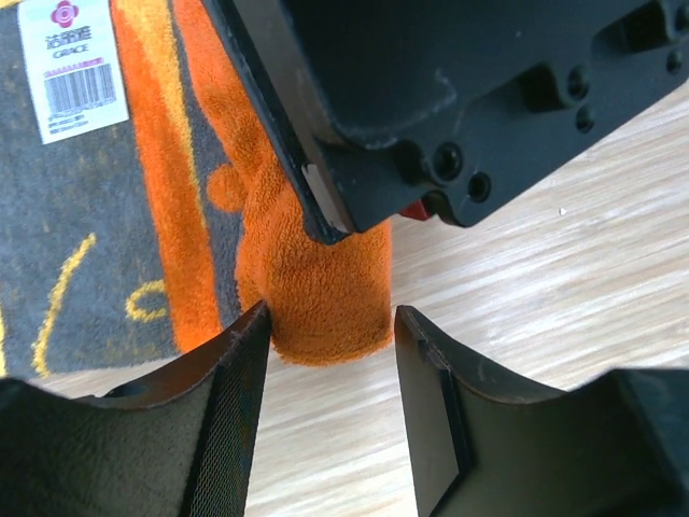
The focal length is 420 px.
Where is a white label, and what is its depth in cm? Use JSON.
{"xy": [68, 37], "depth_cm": 14.6}
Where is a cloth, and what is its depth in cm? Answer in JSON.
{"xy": [130, 259], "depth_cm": 16.3}
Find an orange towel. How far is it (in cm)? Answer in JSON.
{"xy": [326, 293], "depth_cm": 13.8}
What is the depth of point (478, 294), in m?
0.174
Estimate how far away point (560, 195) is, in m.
0.168
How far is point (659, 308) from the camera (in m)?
0.179
